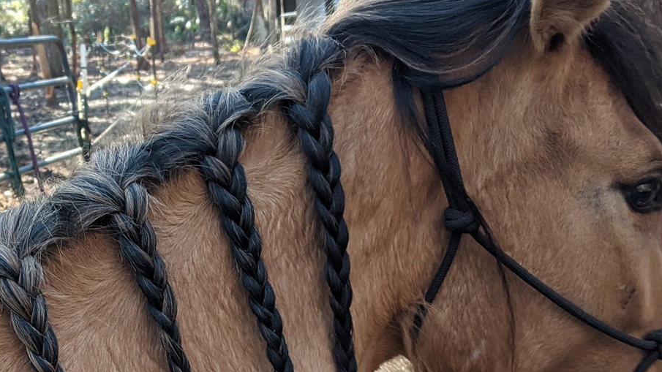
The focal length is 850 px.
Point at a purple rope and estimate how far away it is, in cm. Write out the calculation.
Position in the image: (26, 134)
Edges: (12, 82), (43, 191)
Size in pixels = √((43 − 12)² + (191 − 82)²) = 113 px
Actual size ≈ 59.6 cm
Depth = focal length × actual size / size in pixels = 850 × 59.6 / 113 = 448.3 cm
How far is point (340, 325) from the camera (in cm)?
150.7
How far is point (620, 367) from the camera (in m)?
1.657
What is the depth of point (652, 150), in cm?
158.6
